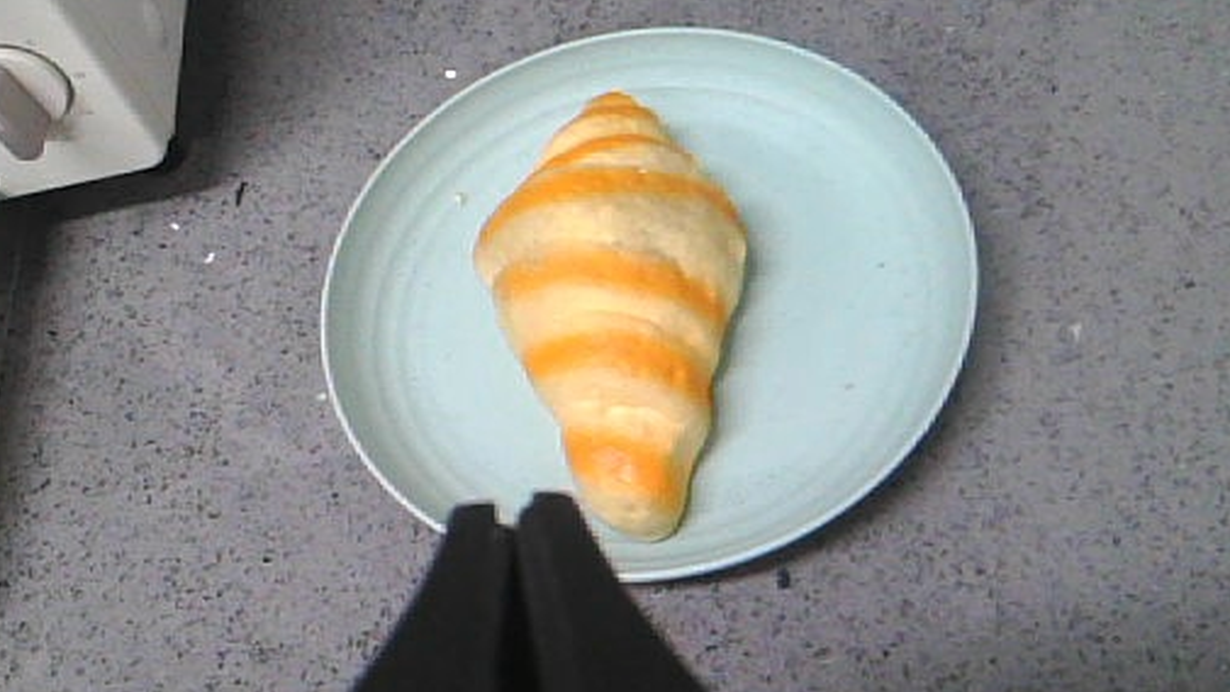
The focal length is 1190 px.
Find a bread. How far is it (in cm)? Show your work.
Pixel: (617, 298)
Edges: (525, 367), (749, 262)
Size in the image = sqrt((749 - 525)^2 + (367 - 262)^2) = 247 px
Physical size: about 7.6 cm
Distance = focal length * physical size / size in the image = 1190 * 7.6 / 247 = 36.6 cm
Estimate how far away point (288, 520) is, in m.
0.372
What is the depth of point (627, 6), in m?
0.469
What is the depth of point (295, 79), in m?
0.488
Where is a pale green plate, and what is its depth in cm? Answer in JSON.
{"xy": [856, 317], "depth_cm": 36.4}
